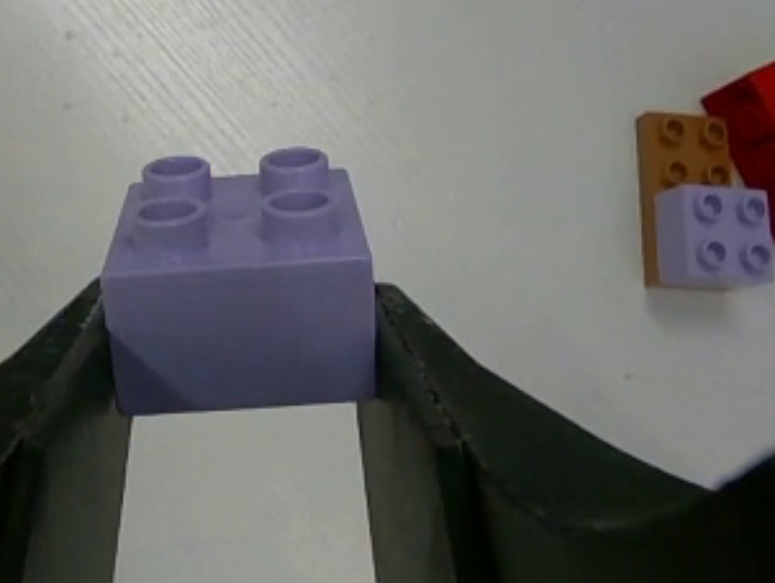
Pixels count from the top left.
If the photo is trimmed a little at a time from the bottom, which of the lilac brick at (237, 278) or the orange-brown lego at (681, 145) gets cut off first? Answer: the lilac brick
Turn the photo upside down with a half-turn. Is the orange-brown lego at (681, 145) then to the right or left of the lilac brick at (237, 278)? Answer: left
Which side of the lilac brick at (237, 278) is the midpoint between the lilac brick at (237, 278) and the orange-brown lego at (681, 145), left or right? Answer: right
